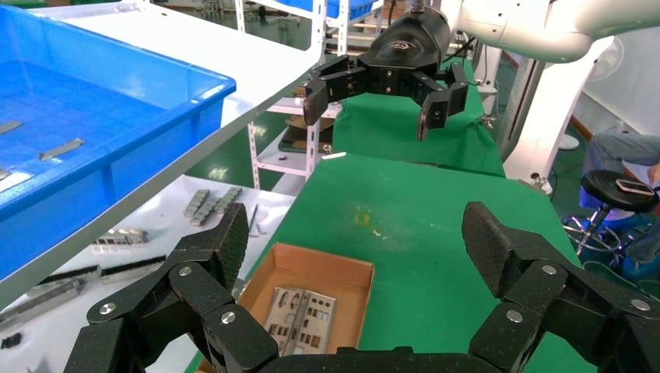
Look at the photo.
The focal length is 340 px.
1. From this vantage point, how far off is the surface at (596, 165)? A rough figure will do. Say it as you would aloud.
One hundred ninety-two centimetres.
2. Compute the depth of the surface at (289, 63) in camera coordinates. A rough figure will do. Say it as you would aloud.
Seventy-two centimetres.
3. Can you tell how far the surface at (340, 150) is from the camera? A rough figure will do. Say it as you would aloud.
One hundred fifty centimetres.
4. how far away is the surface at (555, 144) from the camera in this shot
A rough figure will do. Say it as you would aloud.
One hundred seventy-five centimetres.
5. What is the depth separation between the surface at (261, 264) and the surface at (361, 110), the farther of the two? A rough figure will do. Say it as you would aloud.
Eighty-four centimetres.
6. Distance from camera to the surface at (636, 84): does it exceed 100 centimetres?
Yes.
